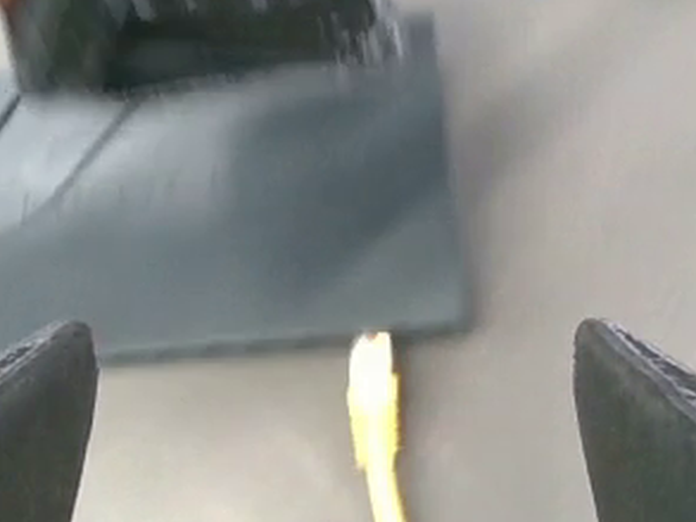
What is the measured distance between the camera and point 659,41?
0.304 meters

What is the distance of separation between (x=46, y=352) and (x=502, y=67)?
22.1 centimetres

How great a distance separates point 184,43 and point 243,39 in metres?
0.012

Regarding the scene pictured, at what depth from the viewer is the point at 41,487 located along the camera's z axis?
122 mm

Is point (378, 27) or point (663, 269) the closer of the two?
point (378, 27)

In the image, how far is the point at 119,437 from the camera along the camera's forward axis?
29.4 centimetres

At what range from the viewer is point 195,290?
0.278 metres

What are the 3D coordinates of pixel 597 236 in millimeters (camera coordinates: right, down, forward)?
(78, -8, 288)

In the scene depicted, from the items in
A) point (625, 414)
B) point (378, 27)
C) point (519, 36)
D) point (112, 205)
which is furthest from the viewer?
point (519, 36)

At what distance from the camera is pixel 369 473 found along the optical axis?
0.888 feet

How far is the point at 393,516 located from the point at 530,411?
0.050m

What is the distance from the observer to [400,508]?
27.2 centimetres

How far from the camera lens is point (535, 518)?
0.877 ft

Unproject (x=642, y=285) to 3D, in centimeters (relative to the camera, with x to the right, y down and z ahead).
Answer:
(8.9, 0.7, 28.1)

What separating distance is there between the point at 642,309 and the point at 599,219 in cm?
3.1

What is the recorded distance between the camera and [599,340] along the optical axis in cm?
13.7

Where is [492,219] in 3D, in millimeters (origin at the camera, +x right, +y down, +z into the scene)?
(46, -13, 295)

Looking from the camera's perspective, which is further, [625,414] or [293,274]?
[293,274]

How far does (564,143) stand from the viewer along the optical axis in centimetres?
29.9

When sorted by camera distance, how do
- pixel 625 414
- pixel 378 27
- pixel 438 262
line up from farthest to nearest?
pixel 438 262, pixel 378 27, pixel 625 414

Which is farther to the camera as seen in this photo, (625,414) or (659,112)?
(659,112)

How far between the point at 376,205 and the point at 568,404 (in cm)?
8.1

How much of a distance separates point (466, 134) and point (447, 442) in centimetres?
10.0
